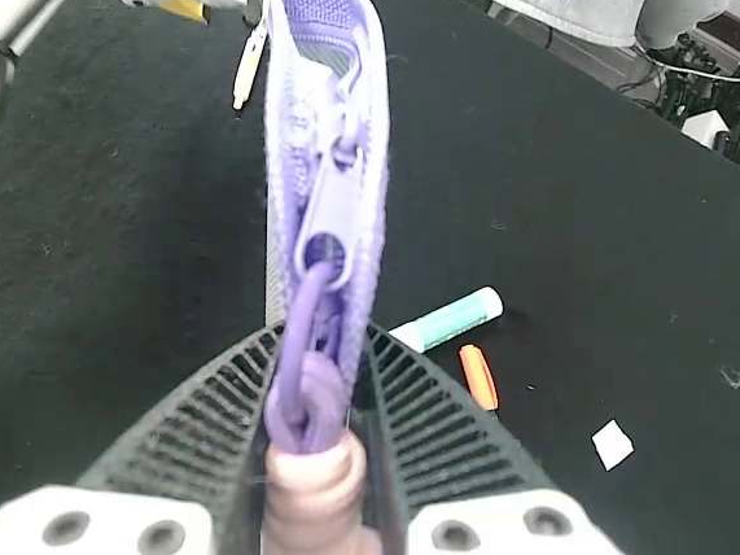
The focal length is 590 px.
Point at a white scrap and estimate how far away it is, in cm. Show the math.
Position in the image: (613, 445)
Edge pixels: (598, 455), (624, 434)
Apparent size = √((624 - 598)² + (455 - 434)²) = 33 px
Physical size ≈ 2.1 cm
Distance = focal length · physical size / apparent size = 590 · 2.1 / 33 = 37.5 cm
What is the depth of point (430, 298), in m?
0.381
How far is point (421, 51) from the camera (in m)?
0.466
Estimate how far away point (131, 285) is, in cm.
35.3
